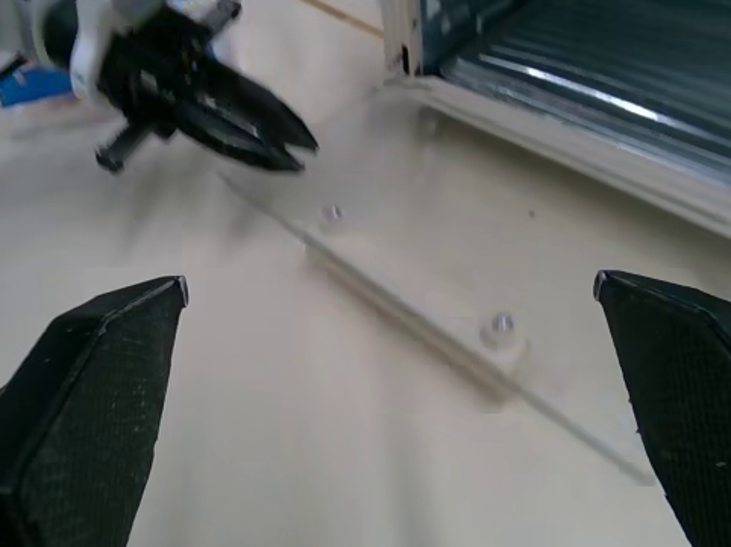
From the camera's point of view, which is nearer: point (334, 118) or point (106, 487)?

The closer one is point (106, 487).

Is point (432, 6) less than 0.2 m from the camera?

No.

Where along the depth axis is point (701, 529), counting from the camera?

Its depth is about 0.074 m.

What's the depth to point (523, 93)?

Its depth is about 0.347 m.

